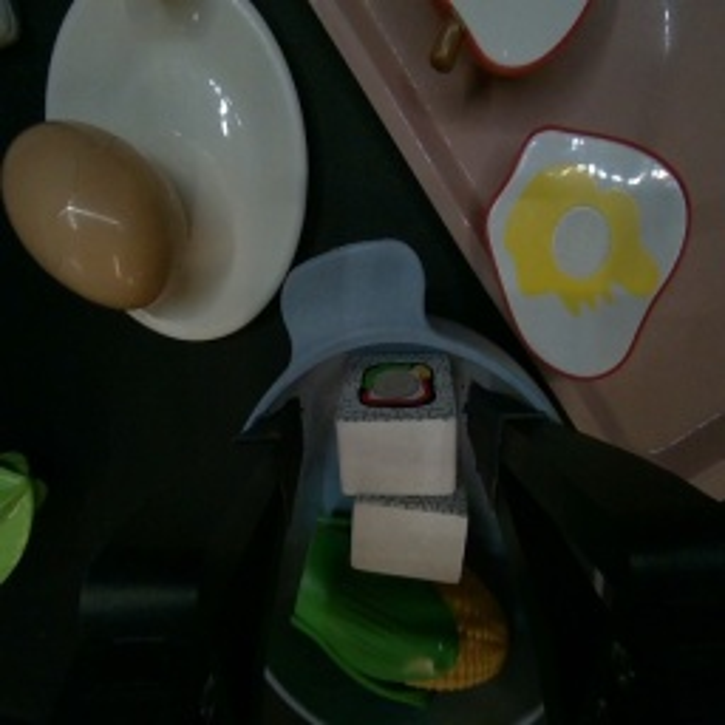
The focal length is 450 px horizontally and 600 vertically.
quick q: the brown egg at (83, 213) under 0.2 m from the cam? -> Yes
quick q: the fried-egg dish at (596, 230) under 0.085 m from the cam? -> No
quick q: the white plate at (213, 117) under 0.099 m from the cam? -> No
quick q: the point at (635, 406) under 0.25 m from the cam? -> Yes
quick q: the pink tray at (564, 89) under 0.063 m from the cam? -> No
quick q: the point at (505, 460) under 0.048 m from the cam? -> No
